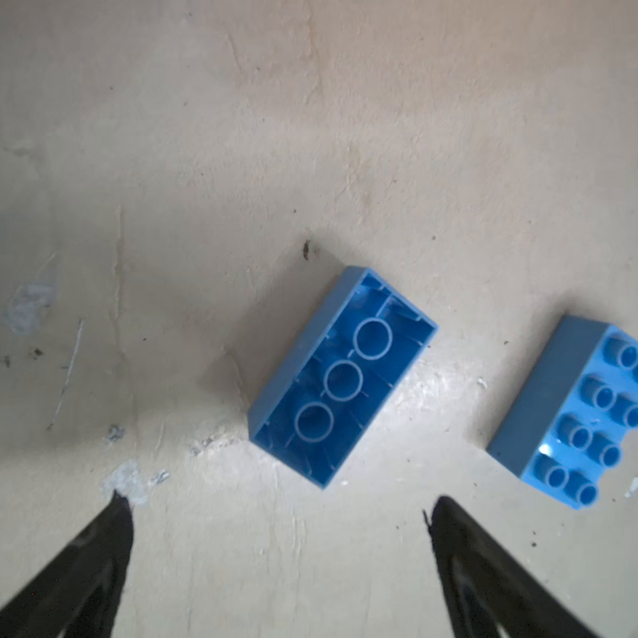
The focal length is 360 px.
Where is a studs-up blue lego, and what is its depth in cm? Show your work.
Pixel: (579, 404)
Endpoints: (534, 486), (625, 334)
Span in the image = sqrt((625 - 534)^2 + (486 - 334)^2) = 177 px
Real span: about 6.2 cm
Depth = focal length * real span / span in the image = 360 * 6.2 / 177 = 12.6 cm
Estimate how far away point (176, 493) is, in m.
0.138
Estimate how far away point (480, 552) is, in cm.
7.3
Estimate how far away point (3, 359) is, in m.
0.122
